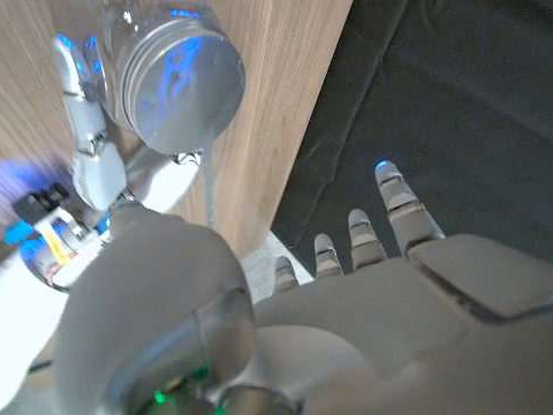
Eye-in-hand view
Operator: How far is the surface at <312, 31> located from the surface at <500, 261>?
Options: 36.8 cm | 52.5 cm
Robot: 36.8 cm
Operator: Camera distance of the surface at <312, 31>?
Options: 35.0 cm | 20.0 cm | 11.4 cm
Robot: 35.0 cm
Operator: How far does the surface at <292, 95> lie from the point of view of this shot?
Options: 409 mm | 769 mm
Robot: 409 mm
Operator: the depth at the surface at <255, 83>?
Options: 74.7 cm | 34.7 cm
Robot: 34.7 cm
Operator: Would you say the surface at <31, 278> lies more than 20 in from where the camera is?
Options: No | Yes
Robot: No
